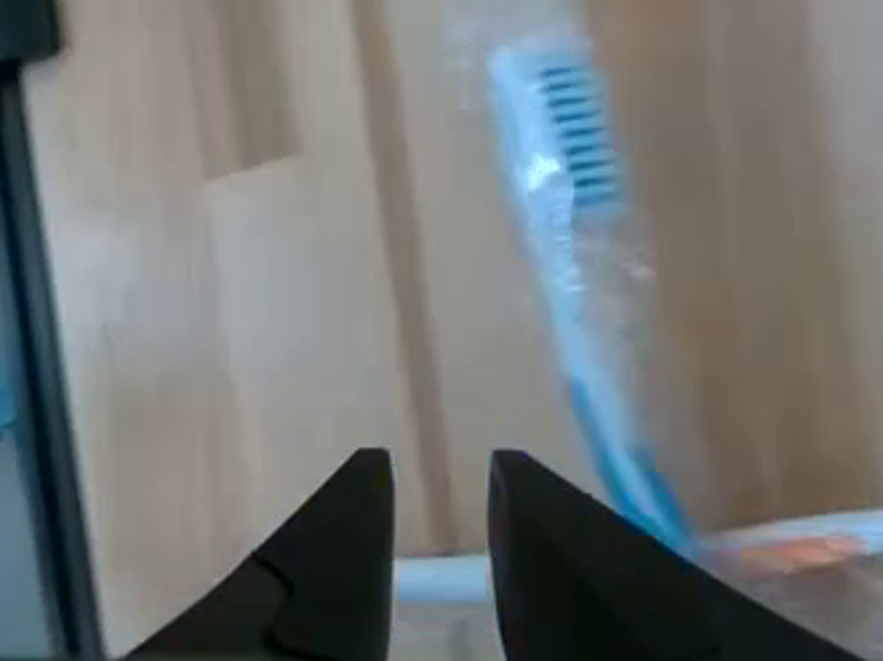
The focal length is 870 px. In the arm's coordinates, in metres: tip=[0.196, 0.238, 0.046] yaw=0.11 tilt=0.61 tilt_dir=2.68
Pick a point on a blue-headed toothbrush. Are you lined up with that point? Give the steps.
Blue-headed toothbrush: at (574, 278)
Spot straight below the gripper: (571, 428)
Gap right in the picture ≈ -0.001 m
Gap up in the picture ≈ 0.027 m
Picture right, in the arm's axes = (cos(yaw), sin(yaw)) = (cos(0.11), sin(0.11)) = (0.994, 0.110)
Picture up, in the arm's axes = (-sin(yaw), cos(yaw)) = (-0.110, 0.994)
Move = gap right · picture right + gap up · picture up = -0.001 · (0.994, 0.110) + 0.027 · (-0.110, 0.994) = (-0.004, 0.027) m
Target = tip + move = (0.196, 0.238) + (-0.004, 0.027) = (0.192, 0.265) m
Distance to move = √((-0.004)² + 0.027²) = 0.027 m
Lined up (within 0.02 m)? 0.027 ≥ 0.02, so no
